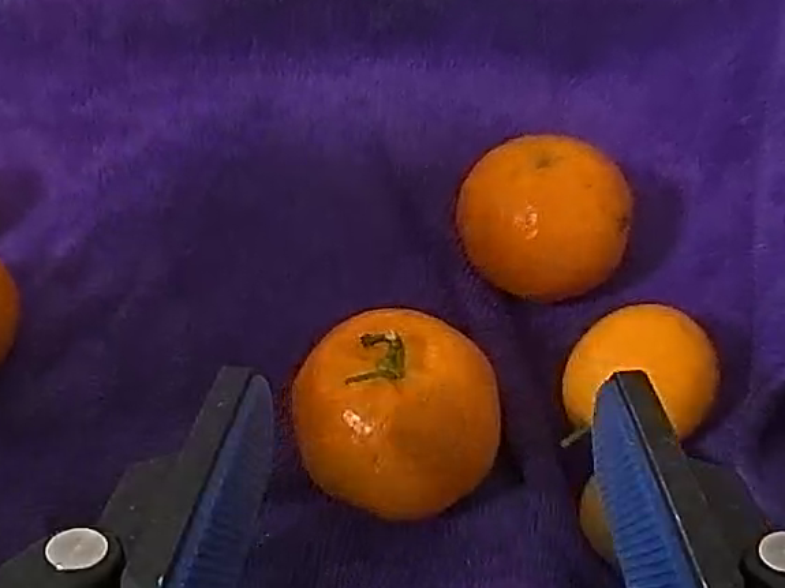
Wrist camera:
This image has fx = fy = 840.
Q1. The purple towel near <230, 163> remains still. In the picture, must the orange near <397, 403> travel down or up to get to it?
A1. up

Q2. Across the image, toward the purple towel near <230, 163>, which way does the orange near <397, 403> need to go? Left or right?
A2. left

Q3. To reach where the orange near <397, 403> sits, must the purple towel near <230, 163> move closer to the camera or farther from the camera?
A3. closer

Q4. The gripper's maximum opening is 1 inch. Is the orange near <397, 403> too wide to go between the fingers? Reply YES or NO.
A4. YES.

